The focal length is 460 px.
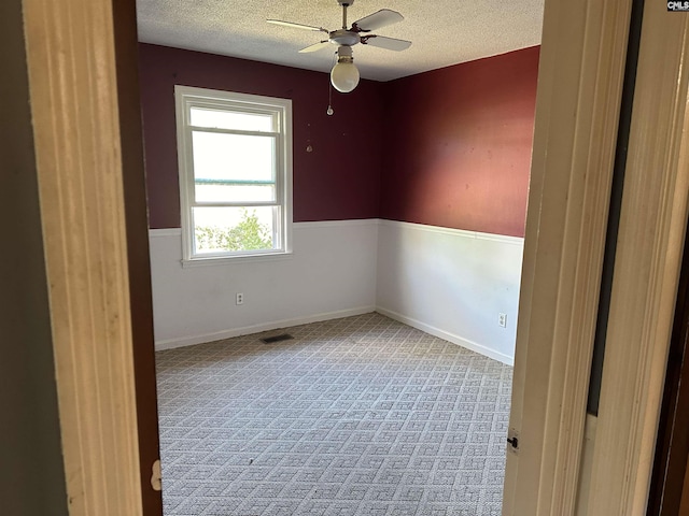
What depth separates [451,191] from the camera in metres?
4.26

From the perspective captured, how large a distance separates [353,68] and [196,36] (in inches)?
55.1

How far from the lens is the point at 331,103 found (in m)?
4.54

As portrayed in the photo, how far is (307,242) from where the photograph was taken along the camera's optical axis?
15.3ft

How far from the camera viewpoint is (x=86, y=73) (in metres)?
0.50

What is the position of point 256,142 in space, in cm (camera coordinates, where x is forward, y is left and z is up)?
(425, 81, 107)

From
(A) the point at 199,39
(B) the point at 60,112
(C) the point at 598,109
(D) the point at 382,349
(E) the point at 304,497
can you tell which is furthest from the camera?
(D) the point at 382,349

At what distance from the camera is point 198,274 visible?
407 centimetres

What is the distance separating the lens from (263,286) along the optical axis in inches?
175

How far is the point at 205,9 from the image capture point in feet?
9.10

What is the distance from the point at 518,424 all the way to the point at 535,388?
0.38 ft

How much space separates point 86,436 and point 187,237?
357 cm

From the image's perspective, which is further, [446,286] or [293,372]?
[446,286]

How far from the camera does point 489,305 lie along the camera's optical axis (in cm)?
399

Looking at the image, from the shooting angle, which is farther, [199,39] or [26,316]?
[199,39]

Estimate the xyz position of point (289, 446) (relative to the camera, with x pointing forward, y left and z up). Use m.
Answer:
(2.61, 0.31, -1.07)

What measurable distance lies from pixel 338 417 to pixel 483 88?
2889mm

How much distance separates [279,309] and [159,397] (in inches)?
64.2

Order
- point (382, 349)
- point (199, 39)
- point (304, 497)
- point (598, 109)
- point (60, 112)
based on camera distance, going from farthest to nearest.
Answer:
1. point (382, 349)
2. point (199, 39)
3. point (304, 497)
4. point (598, 109)
5. point (60, 112)

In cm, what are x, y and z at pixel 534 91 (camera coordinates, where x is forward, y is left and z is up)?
(345, -142, 125)

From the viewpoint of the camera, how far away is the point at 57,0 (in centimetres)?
48

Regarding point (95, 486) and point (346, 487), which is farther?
point (346, 487)

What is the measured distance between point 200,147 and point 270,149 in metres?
0.66
